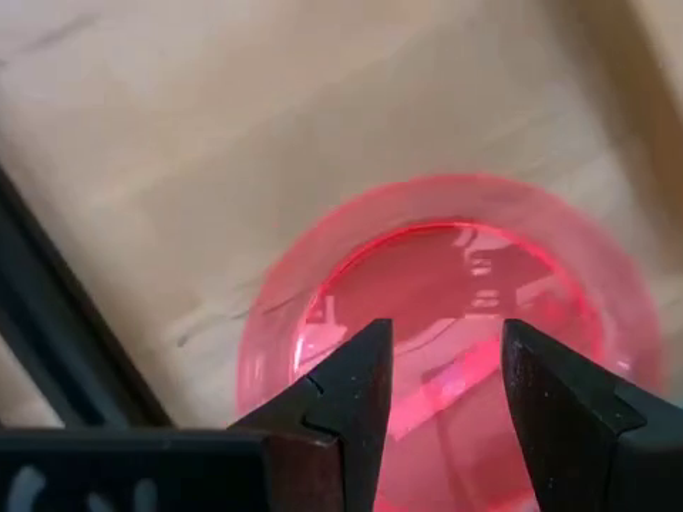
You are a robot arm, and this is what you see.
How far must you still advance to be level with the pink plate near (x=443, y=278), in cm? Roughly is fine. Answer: ~7 cm.
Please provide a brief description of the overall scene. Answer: A translucent pink plate rests on a pale, wood-like surface, with light reflecting off its glossy interior. Two dark gripper fingers extend over it from the bottom of the view, and a dark bar crosses the left side.
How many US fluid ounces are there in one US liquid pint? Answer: 16 fluid ounces
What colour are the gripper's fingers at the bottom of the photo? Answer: The gripper's fingers are black.
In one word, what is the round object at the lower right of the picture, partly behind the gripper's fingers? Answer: Plate
